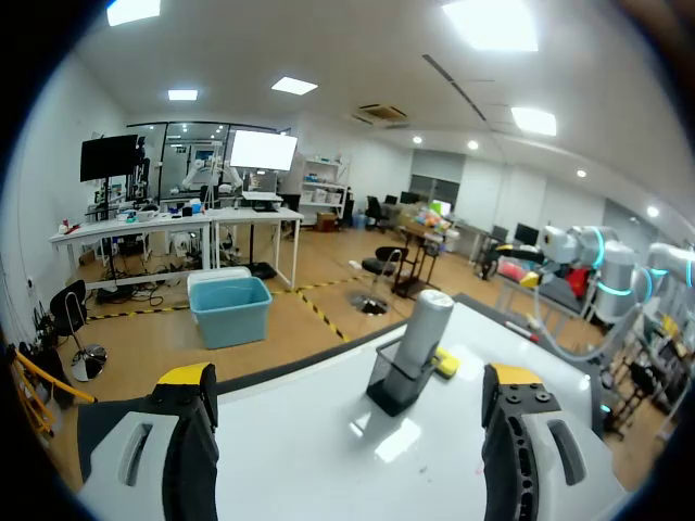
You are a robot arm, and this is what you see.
Q1. distance camera the surface at column 234, row 346
Give it in metres. Digits only.
A1. 1.33

Q2. Which has the lower depth value, the surface at column 223, row 199 or the surface at column 503, row 279?
A2. surface at column 503, row 279

Q3. Order the surface at column 472, row 313 and the surface at column 319, row 141 by distance to the camera: which is closest?
A3. surface at column 472, row 313

